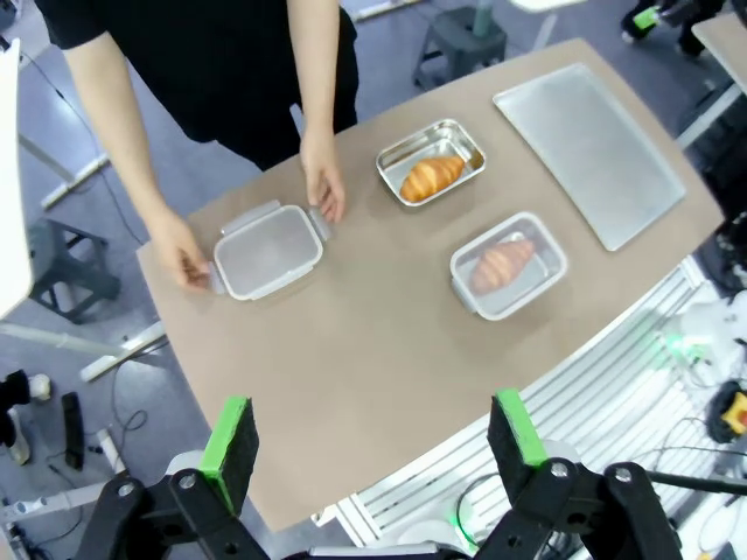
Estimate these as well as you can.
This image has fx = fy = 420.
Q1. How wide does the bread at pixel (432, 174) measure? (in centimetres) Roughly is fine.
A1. about 6cm

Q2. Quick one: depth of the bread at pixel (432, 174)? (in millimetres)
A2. about 731mm

